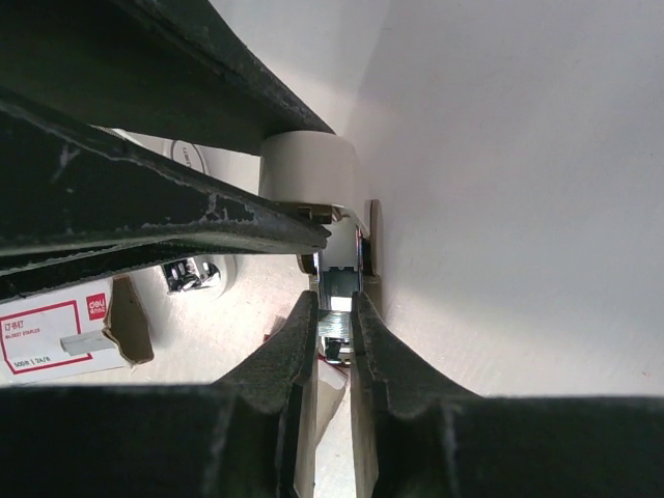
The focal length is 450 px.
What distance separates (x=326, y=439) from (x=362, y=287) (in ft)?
0.272

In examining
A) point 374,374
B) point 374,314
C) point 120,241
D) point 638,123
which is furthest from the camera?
point 638,123

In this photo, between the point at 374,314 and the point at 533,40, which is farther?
the point at 533,40

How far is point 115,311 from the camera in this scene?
0.182 m

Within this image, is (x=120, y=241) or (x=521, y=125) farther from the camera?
(x=521, y=125)

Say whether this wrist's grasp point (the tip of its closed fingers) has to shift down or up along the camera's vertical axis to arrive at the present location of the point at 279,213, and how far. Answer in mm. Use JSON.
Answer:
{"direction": "up", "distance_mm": 24}

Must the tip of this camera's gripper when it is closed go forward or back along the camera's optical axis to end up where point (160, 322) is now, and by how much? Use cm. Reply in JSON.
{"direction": "forward", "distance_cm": 4.6}

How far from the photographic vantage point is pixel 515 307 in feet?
0.533

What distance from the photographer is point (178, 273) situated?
6.85 inches

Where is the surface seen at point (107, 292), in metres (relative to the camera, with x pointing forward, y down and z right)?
(0.182, 0.018, -0.091)

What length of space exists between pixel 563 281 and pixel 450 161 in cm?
5.9

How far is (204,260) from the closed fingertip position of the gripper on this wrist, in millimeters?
60

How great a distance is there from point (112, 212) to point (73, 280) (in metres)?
0.046

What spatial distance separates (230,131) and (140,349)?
130mm

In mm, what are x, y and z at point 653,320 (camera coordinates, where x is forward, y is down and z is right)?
(153, 25, 113)

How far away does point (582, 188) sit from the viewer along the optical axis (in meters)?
0.149

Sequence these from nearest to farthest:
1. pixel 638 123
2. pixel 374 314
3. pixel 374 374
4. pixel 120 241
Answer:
1. pixel 120 241
2. pixel 374 374
3. pixel 374 314
4. pixel 638 123

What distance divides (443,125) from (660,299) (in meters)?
0.097

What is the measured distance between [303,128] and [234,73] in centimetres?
2.3

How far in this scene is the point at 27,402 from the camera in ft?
0.111

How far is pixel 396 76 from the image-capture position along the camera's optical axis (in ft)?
0.501

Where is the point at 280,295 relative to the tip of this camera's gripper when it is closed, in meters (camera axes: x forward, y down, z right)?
(0.031, 0.001, -0.022)

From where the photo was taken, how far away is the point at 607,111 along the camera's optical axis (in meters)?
0.142

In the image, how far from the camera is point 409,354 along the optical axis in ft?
0.303

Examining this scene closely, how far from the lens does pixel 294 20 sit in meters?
0.155

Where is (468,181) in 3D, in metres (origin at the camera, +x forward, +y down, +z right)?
(0.156, -0.024, 0.048)

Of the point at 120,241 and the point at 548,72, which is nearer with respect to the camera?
the point at 120,241
